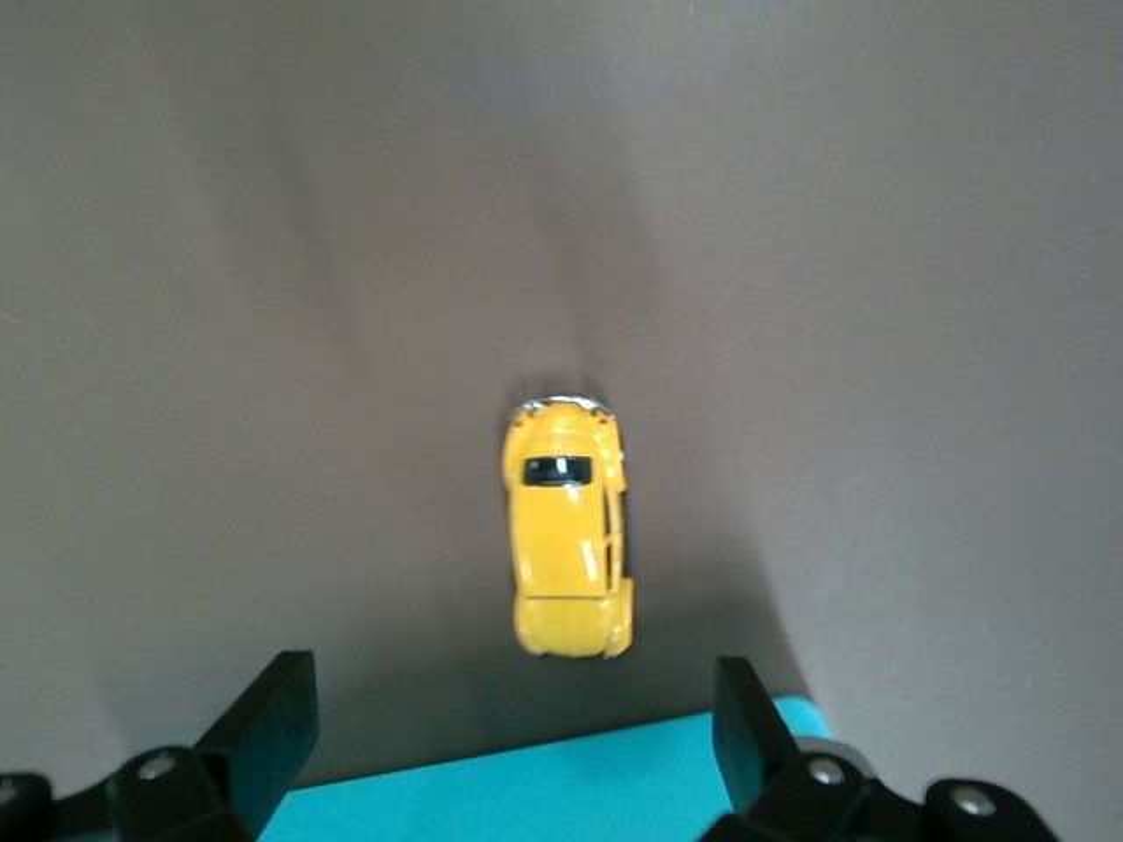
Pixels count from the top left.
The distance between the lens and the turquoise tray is 10.7 inches.
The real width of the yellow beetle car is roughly 1.7 inches.
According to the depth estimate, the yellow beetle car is 9.8 inches from the camera.
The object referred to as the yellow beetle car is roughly 4.1 inches long.
